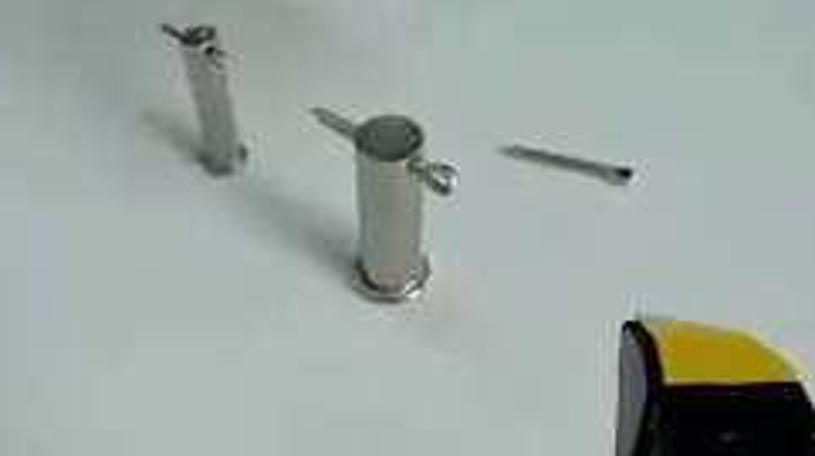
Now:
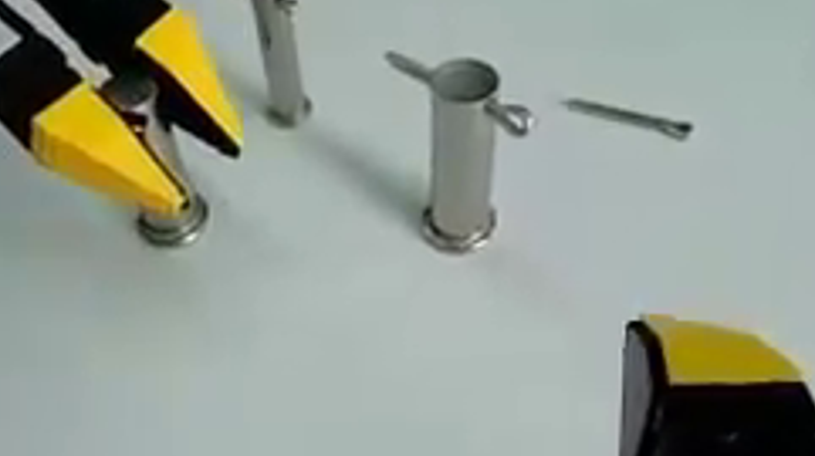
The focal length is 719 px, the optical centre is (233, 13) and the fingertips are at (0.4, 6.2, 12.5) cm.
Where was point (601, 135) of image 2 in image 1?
[540, 181]
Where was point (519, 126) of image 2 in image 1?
[443, 184]
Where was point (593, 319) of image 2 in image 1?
[534, 366]
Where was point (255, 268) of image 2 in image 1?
[190, 316]
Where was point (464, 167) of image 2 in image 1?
[393, 221]
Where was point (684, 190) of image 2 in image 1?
[629, 230]
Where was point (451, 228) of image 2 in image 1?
[383, 279]
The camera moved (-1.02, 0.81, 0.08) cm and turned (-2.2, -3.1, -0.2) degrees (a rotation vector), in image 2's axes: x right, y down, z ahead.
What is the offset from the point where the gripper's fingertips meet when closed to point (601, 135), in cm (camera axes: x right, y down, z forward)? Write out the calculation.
Match in image 1: (540, 181)
Lens distortion: too large to triangulate
Estimated depth ~ 24.4 cm
Right of the camera ~ 13.9 cm
Down from the camera ~ 4.6 cm
Offset = (right, down, depth) - fingertips = (13.9, 4.6, 24.4) - (0.4, 6.2, 12.5) = (13.5, -1.6, 11.9) cm
Between the fingers? no
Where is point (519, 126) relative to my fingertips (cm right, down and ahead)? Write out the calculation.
Match in image 1: (443, 184)
Lens distortion: too large to triangulate
Estimated depth ~ 17.8 cm
Right of the camera ~ 7.6 cm
Down from the camera ~ 3.0 cm
Offset = (right, down, depth) - fingertips = (7.6, 3.0, 17.8) - (0.4, 6.2, 12.5) = (7.2, -3.2, 5.3) cm
Between the fingers? no
